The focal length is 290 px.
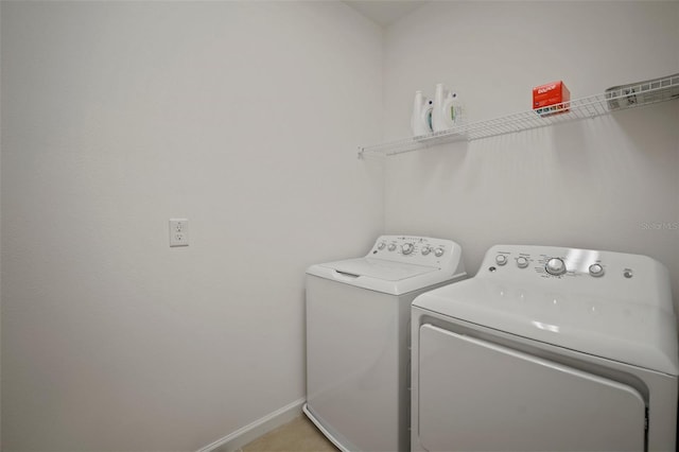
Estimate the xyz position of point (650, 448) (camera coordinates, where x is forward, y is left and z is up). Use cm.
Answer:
(67, -72, -51)

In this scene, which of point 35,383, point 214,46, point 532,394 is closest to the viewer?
point 532,394

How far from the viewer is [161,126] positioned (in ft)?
4.16

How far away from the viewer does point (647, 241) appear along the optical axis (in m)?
1.21

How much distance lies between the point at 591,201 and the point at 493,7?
1176 millimetres

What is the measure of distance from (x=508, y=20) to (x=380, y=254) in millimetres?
1483

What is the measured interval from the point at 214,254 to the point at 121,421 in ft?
2.49

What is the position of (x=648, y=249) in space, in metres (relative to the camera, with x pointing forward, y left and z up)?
(1.21, -1.28, -0.10)

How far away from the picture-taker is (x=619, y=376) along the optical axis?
0.73 meters

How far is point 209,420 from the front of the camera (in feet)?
4.69

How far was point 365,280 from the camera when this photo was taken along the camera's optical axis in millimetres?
1327

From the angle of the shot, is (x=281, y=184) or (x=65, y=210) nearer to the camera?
(x=65, y=210)

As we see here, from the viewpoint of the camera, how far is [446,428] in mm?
1032

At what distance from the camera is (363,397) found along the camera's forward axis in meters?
1.35

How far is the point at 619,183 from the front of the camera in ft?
4.17

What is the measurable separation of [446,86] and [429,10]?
1.86ft

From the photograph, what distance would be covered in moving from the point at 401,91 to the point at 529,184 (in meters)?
1.10

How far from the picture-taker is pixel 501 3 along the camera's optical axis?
1.60 metres

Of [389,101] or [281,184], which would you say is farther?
[389,101]

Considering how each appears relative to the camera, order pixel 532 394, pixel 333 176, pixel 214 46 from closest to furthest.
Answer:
pixel 532 394 → pixel 214 46 → pixel 333 176

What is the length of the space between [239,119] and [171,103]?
0.31m

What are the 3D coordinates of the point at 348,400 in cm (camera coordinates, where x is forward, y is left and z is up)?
(143, -4, -85)

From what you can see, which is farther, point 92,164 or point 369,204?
point 369,204
